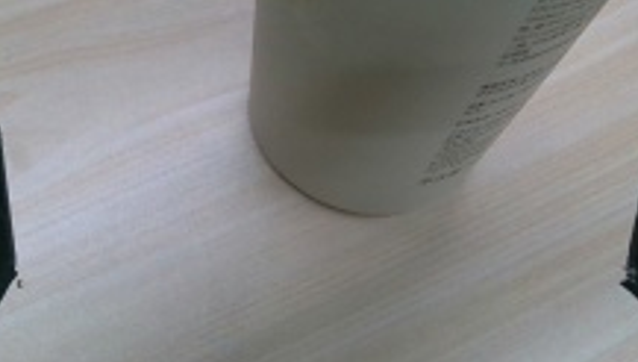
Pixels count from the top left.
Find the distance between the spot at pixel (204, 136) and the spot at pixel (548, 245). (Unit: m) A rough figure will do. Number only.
0.11
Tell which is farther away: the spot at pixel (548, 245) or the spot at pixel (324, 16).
spot at pixel (548, 245)
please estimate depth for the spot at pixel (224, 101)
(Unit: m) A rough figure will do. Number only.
0.22
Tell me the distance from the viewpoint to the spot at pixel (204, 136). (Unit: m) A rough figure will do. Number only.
0.21
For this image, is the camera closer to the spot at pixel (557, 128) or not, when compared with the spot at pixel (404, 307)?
no
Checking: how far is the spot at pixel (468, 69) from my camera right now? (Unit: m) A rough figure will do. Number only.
0.13
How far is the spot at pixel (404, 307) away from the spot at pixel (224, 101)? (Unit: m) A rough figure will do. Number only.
0.09
